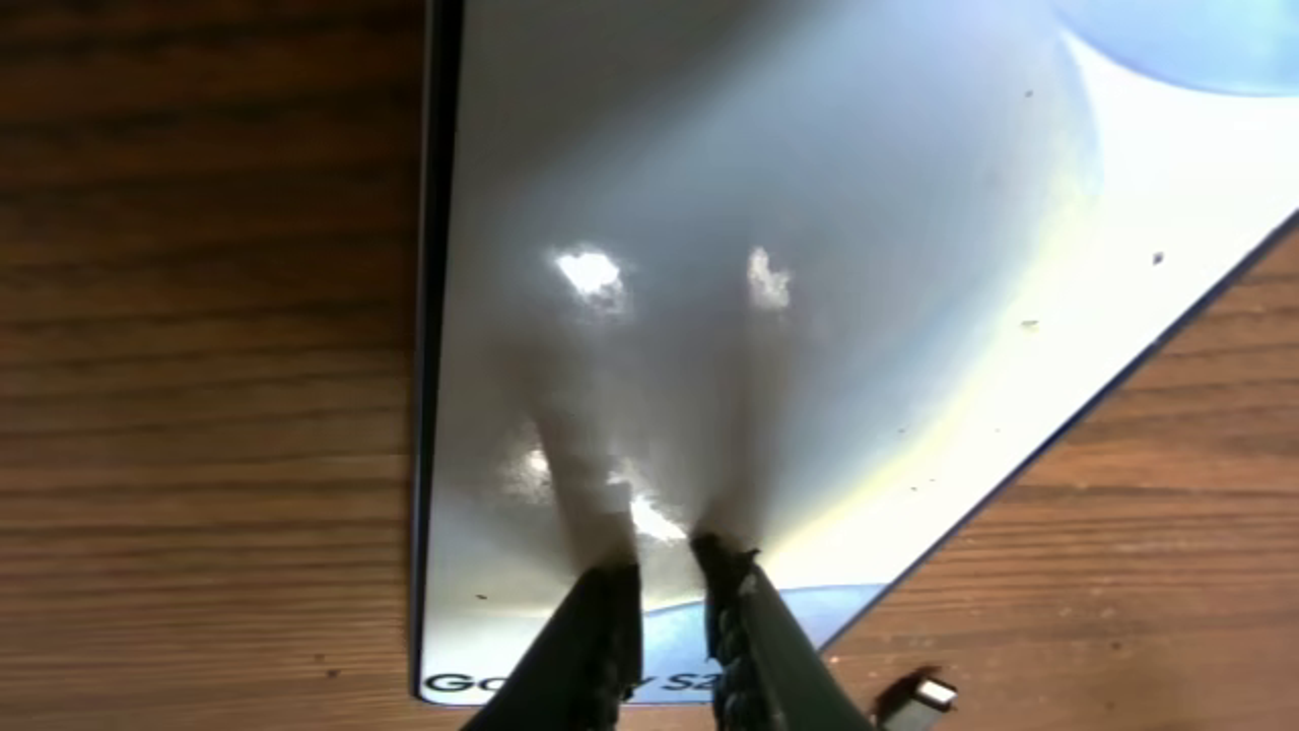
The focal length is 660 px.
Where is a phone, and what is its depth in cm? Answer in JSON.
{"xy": [818, 242], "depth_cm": 5.9}
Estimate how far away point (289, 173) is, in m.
0.054
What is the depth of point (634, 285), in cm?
6.1
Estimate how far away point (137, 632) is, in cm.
11.0
